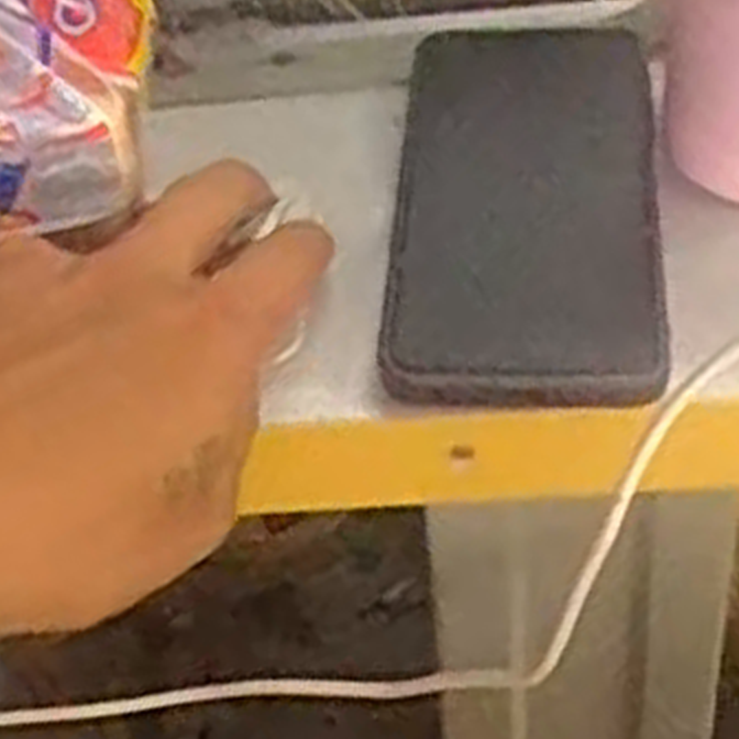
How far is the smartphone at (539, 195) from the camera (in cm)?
47.8
